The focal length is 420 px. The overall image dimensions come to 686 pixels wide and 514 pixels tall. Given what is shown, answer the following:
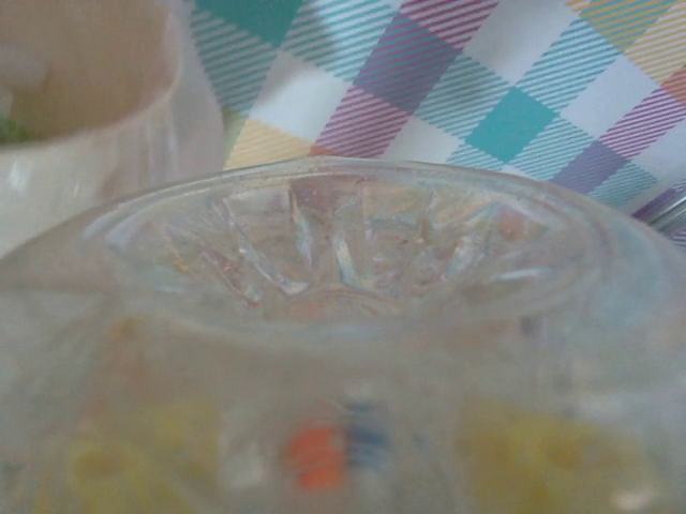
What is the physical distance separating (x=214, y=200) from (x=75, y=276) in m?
0.052

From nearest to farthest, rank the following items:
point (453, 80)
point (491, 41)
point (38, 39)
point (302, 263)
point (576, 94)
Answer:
point (302, 263) → point (38, 39) → point (491, 41) → point (453, 80) → point (576, 94)

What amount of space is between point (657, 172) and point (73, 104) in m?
0.774

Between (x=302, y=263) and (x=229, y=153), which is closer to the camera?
(x=302, y=263)

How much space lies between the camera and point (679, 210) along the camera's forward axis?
689mm

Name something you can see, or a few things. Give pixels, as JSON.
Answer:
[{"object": "clear plastic bottle", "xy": [343, 322]}]

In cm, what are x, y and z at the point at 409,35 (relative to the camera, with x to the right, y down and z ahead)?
(7.6, -23.2, 43.5)

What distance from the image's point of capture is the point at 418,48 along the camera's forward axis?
44.8 centimetres

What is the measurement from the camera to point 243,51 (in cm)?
42.6

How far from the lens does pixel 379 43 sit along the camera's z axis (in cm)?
43.8

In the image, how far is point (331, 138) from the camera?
520 millimetres

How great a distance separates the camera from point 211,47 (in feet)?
1.374

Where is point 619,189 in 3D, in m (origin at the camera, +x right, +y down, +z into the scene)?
(0.450, -0.111, 0.665)

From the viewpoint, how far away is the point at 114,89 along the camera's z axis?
0.292m

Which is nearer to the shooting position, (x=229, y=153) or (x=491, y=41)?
(x=491, y=41)

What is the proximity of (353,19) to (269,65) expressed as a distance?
0.097 meters

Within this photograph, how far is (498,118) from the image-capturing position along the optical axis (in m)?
0.531
